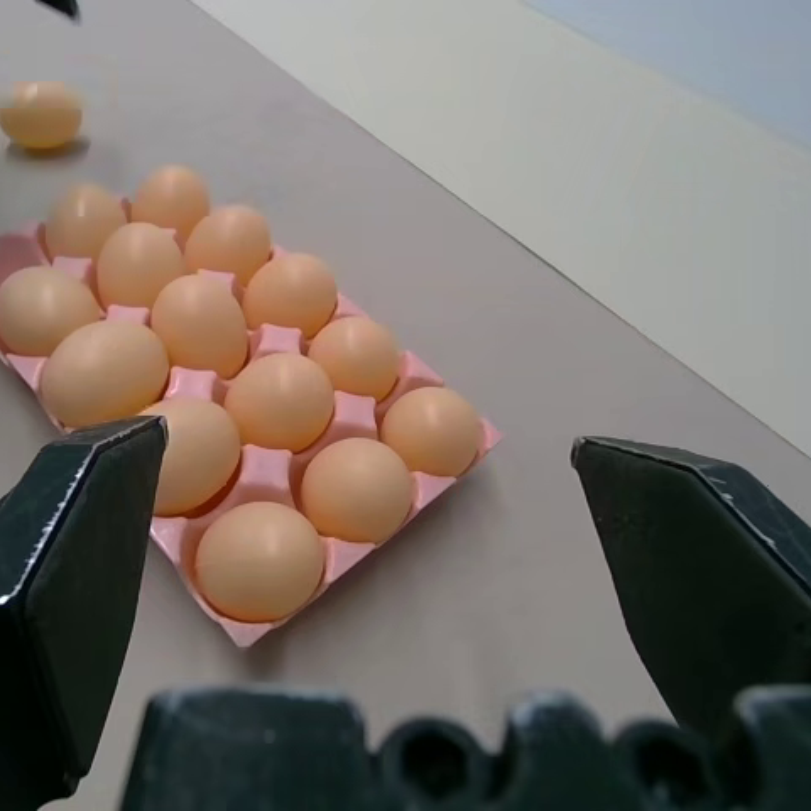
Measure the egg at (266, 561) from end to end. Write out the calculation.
Physical span ≈ 4.1 cm
Endpoints: (195, 561), (323, 561)
Span in the image = 323 - 195 = 128 px
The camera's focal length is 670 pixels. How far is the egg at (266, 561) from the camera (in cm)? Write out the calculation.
Depth = focal length * physical span / span in the image = 670 * 4.1 / 128 = 21.5 cm
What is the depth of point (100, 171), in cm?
41.5
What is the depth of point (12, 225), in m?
0.368
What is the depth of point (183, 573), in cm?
21.6
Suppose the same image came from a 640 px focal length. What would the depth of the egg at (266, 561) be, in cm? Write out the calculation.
Depth = focal length * physical span / span in the image = 640 * 4.1 / 128 = 20.5 cm
